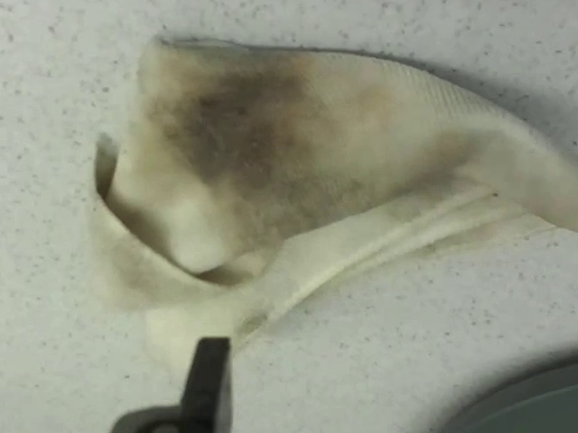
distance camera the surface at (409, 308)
It's 360 mm away.
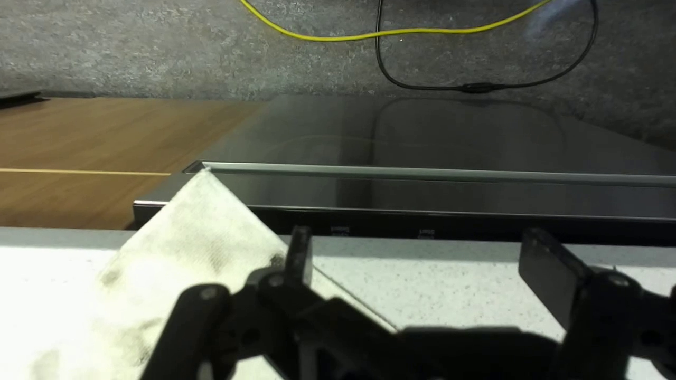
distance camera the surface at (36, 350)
It's 280 mm away.
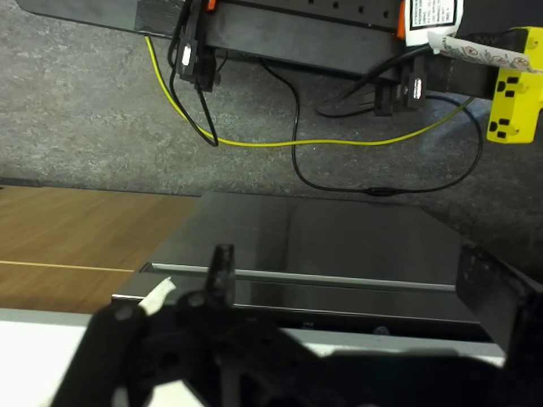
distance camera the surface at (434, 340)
It's 457 mm away.
